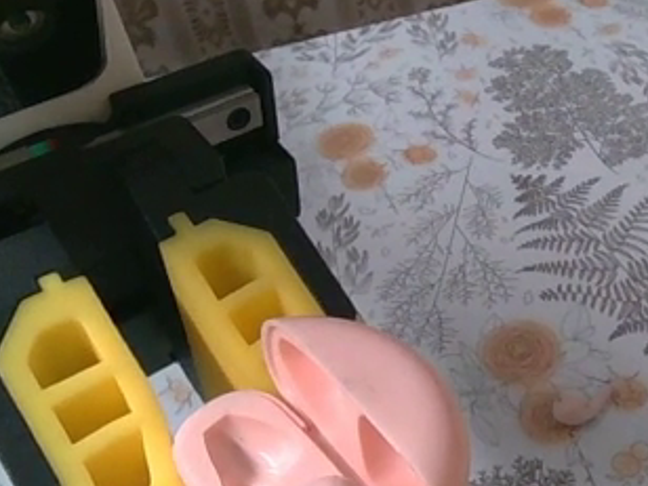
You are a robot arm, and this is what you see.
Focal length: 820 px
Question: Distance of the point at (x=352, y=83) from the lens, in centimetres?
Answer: about 61.2 centimetres

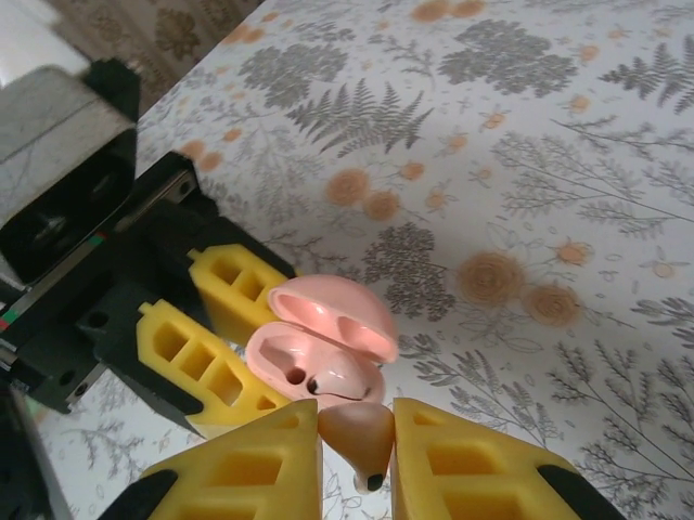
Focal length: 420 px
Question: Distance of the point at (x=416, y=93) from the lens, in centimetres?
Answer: about 39.3 centimetres

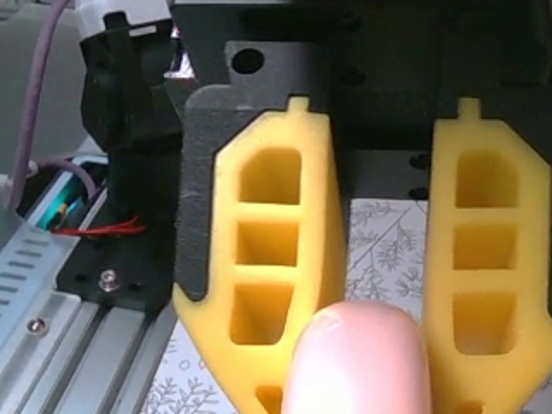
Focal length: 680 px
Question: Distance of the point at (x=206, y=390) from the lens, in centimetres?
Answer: about 38.7 centimetres

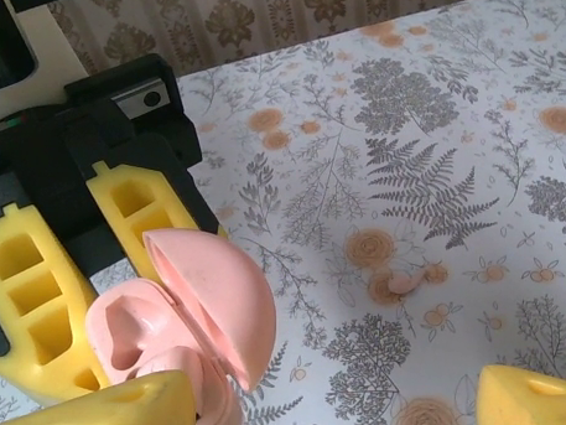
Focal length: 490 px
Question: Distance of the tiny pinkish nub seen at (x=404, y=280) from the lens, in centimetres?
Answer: about 35.5 centimetres

